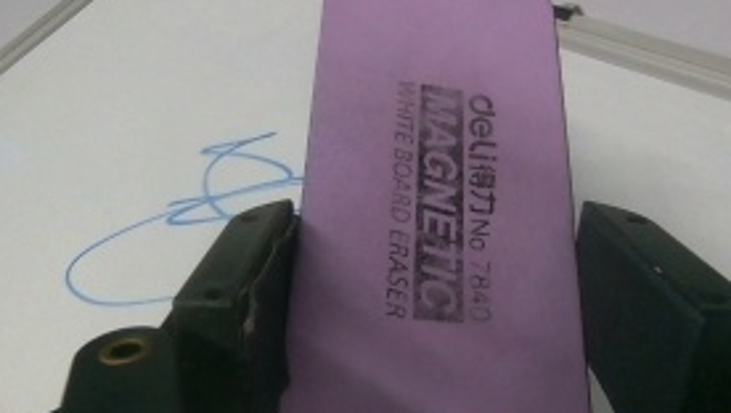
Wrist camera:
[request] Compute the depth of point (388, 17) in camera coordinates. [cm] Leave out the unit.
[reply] 11.1
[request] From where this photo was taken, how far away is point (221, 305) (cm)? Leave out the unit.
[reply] 6.8
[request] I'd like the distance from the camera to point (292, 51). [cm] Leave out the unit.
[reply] 26.2
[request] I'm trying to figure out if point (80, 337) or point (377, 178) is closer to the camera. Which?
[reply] point (377, 178)
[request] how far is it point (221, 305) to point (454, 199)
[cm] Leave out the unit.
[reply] 4.3
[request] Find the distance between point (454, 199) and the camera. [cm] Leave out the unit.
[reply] 9.4
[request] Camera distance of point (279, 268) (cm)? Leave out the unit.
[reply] 8.4
